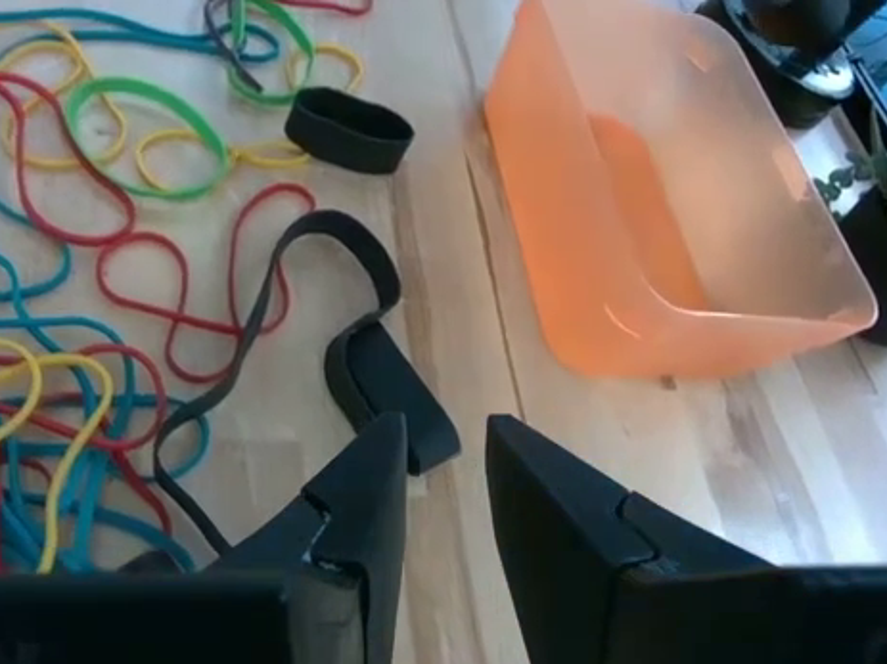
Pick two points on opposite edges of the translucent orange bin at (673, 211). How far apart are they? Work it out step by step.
Actual size ≈ 13.8 cm
Opposite edges: (512, 219), (791, 143)
Apparent size = √((791 − 512)² + (219 − 143)²) = 289 px
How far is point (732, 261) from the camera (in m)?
0.31
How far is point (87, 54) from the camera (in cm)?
25.4
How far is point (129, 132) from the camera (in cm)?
24.4
